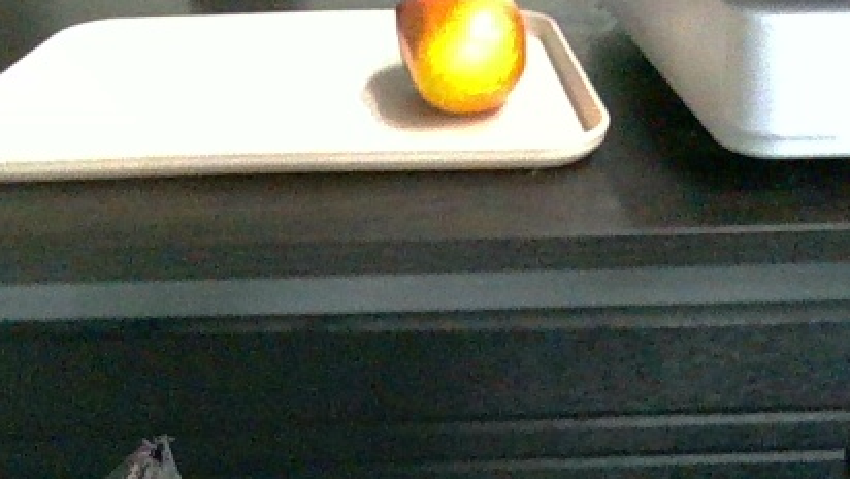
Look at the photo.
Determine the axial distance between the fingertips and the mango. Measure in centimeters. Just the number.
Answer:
30.0
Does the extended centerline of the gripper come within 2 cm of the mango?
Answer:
no
